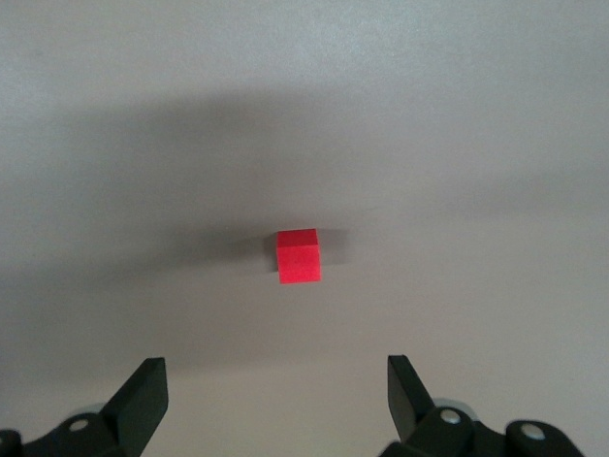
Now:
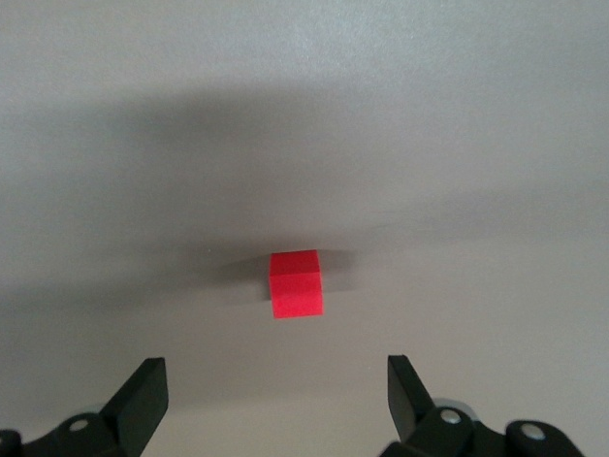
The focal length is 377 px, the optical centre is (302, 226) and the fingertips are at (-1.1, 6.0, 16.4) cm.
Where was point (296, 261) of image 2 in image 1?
[297, 237]
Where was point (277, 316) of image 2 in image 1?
[283, 282]
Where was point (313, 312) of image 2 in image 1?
[314, 279]
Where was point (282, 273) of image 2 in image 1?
[286, 246]
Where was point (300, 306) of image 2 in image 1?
[302, 273]
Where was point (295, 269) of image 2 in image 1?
[297, 243]
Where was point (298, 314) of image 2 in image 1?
[301, 280]
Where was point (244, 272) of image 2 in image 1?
[253, 246]
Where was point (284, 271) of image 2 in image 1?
[287, 244]
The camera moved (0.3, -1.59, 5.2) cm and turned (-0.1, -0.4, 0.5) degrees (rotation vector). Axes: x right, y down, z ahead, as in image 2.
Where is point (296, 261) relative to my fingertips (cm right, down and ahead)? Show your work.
Match in image 1: (297, 237)
Lens distortion: small
Corrected for the turn = (297, 237) rotated by (0.1, 0.4, -0.5) degrees = (300, 236)
Shift in y = 236 - 261 = -25 px
Pixels from centre = 236 - 226 = 10 px
Depth = (focal length × move down - pixels from centre × move ahead) / shift = (377 × (-1.59) - 10 × 5.2) / (-25) = (-599.43 - 52) / (-25) = -651.43 / (-25) = 26.1 cm
Right of the camera = (x - centre x) × depth / focal length = (296 - 302) × 26.1 / 377 = -0.4 cm
Down from the camera = (y - centre y) × depth / focal length = (261 - 226) × 26.1 / 377 = 2.4 cm
From the fingertips = (right, down, depth) - fingertips = (-0.4, 2.4, 26.1) - (-1.1, 6.0, 16.4) = (0.7, -3.6, 9.7) cm
Between the fingers? no
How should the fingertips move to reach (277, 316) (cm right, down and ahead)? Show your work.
Match in image 1: (283, 282)
Lens distortion: small
Corrected for the turn = (283, 282) rotated by (0.1, 0.4, -0.5) degrees = (286, 281)
Shift in y = 281 - 316 = -35 px
Pixels from centre = 281 - 226 = 55 px
Depth = (focal length × move down - pixels from centre × move ahead) / shift = (377 × (-1.59) - 55 × 5.2) / (-35) = (-599.43 - 286) / (-35) = -885.43 / (-35) = 25.3 cm
Right of the camera = (x - centre x) × depth / focal length = (277 - 302) × 25.3 / 377 = -1.7 cm
Down from the camera = (y - centre y) × depth / focal length = (316 - 226) × 25.3 / 377 = 6.0 cm
From the fingertips = (right, down, depth) - fingertips = (-1.7, 6.0, 25.3) - (-1.1, 6.0, 16.4) = (-0.6, 0.0, 8.9) cm
Between the fingers? no
